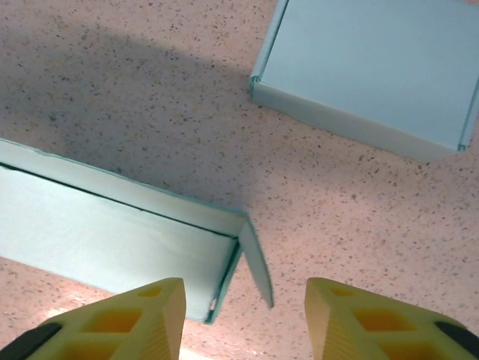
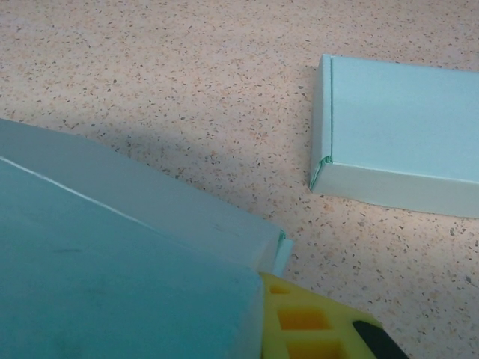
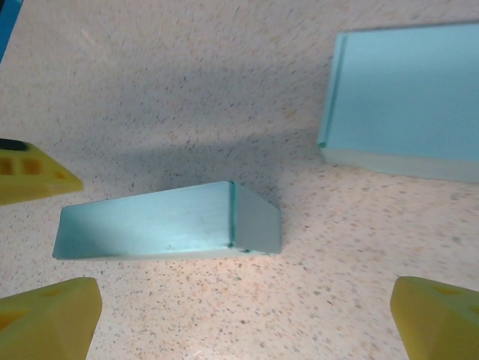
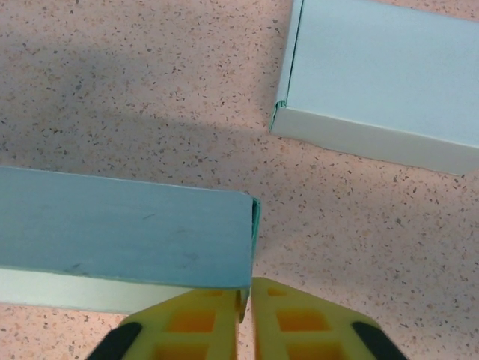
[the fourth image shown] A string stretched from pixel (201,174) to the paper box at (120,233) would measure 12.7 cm.
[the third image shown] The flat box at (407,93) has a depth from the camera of 21.0 cm.
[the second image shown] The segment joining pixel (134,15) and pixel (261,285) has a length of 34.0 cm.
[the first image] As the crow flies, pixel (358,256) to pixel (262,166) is 10.3 cm.
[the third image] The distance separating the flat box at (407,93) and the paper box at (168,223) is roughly 19.2 cm.
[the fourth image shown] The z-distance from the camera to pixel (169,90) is 22.8 cm.
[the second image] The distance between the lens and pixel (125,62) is 28.0 cm.
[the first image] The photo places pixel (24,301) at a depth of 22.9 cm.
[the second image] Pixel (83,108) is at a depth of 25.0 cm.
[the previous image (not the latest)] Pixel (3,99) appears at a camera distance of 50.7 cm.
